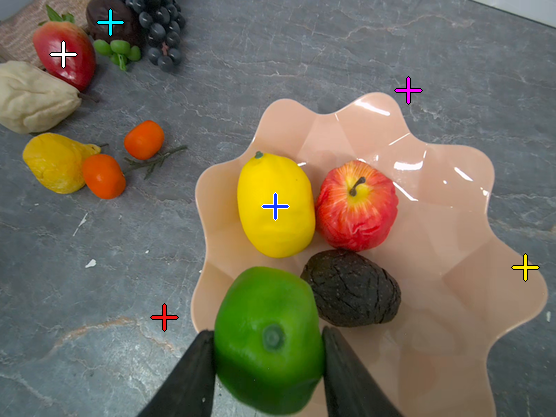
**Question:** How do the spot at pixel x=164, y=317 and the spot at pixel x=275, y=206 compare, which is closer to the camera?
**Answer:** The spot at pixel x=275, y=206.

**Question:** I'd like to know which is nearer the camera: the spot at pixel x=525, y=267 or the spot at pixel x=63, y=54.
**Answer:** The spot at pixel x=525, y=267.

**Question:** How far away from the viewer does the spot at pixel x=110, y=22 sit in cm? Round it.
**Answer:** Around 27 cm.

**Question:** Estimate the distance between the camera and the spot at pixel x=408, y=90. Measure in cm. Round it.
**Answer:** Around 31 cm.

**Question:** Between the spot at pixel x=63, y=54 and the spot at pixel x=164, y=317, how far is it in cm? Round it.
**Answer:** Around 31 cm.

